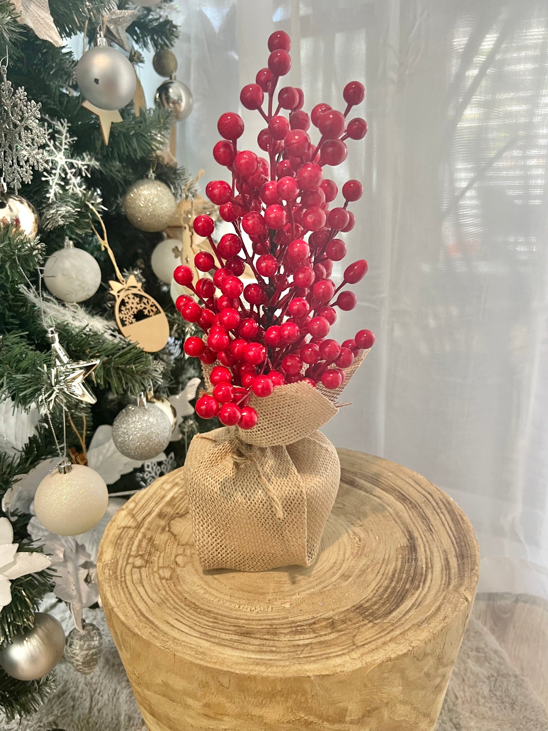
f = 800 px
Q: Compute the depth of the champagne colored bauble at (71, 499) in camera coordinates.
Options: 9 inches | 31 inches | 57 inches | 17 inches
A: 31 inches
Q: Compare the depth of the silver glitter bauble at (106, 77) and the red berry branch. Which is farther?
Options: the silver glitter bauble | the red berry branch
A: the silver glitter bauble
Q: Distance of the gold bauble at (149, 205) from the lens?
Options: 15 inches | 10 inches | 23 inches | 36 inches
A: 36 inches
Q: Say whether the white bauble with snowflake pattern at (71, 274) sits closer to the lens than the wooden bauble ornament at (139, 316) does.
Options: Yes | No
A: Yes
